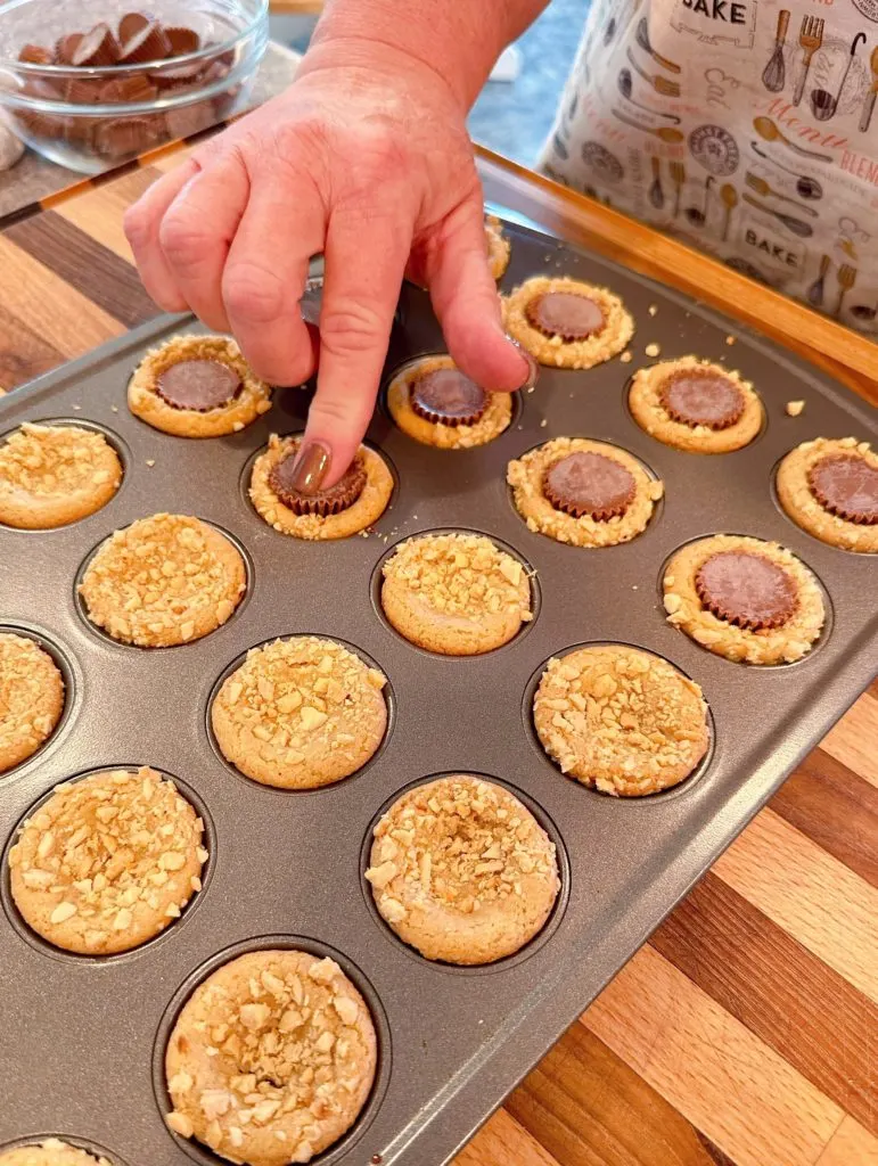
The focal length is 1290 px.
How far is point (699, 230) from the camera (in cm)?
45.1
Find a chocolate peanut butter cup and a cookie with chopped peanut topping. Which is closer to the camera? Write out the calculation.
Chocolate peanut butter cup: at (746, 590), depth ≈ 35.2 cm
Cookie with chopped peanut topping: at (107, 861), depth ≈ 30.5 cm
Comparison: 30.5 < 35.2
Closer to the camera: cookie with chopped peanut topping
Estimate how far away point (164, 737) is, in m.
0.33
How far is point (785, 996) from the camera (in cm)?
31.4
